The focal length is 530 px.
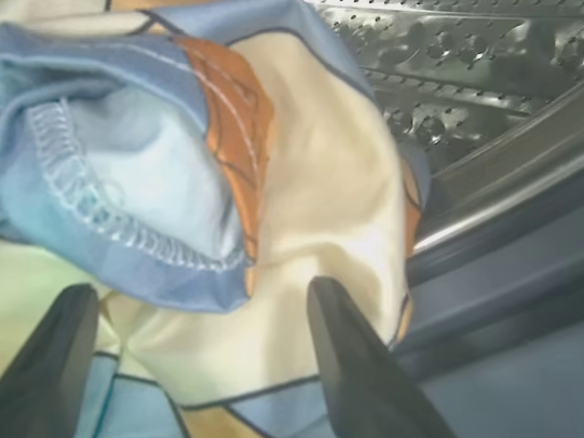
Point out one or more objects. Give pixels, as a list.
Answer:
- clothes [66, 149]

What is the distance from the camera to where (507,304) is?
0.400 feet

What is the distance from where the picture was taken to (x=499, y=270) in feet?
0.404

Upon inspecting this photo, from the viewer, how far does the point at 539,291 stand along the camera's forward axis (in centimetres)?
11.9

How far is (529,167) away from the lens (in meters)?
0.123

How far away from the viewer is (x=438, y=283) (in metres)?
0.130

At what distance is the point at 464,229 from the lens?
13.0 cm

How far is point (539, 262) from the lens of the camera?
0.119 metres
